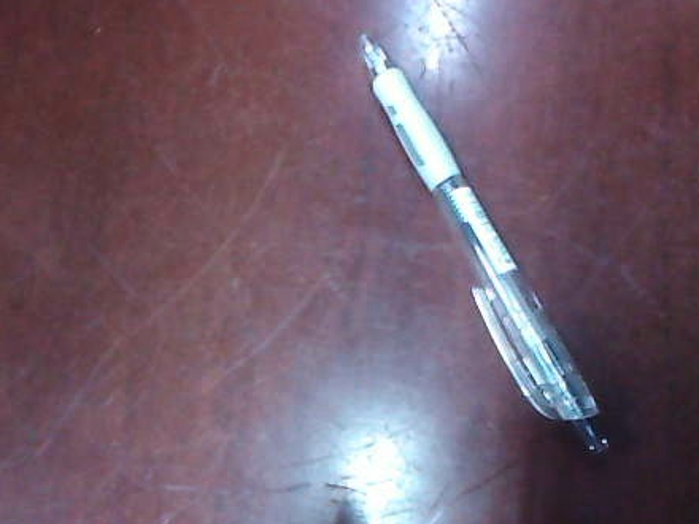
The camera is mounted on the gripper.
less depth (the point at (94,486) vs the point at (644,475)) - the point at (644,475)
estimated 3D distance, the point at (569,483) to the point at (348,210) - 4.0 inches
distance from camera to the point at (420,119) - 8.6 inches
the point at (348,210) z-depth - 8.7 inches
